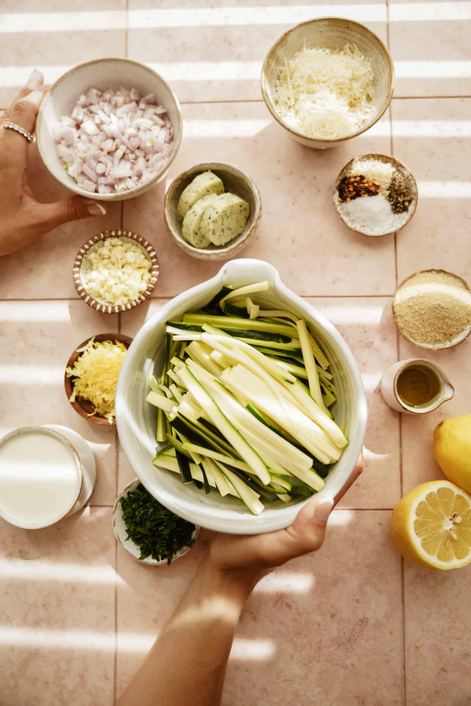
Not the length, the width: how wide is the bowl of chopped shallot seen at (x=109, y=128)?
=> Maybe 115 millimetres.
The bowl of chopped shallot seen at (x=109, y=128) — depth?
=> The bowl of chopped shallot seen at (x=109, y=128) sits about 541 millimetres away.
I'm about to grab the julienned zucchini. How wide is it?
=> It's about 137 millimetres across.
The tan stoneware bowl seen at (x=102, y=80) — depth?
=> It's about 553 millimetres away.
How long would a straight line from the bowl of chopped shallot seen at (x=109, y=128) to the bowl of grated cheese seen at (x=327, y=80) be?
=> ~174 millimetres
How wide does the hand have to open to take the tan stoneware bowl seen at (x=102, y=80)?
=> 112 millimetres wide.
